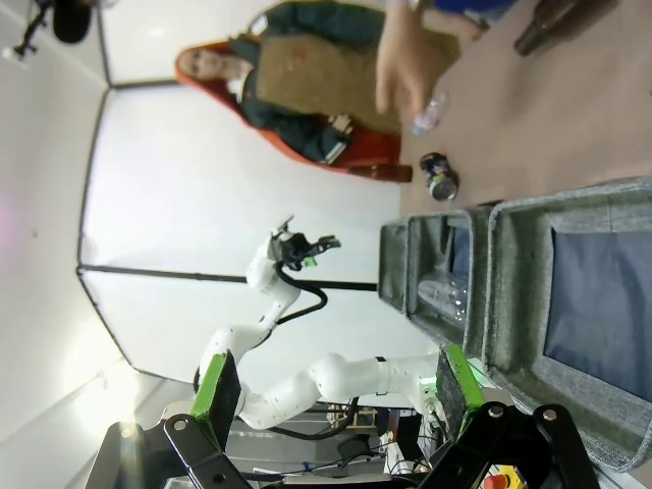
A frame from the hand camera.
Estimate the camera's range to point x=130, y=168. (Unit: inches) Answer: Around 58.9 inches
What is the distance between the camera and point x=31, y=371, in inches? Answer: Around 54.8 inches
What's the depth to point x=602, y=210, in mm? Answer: Around 309 millimetres
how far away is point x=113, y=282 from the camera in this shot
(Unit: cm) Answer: Around 151.5 centimetres
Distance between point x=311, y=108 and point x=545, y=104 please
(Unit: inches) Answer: Around 36.9 inches
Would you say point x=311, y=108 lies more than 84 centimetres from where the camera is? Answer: Yep
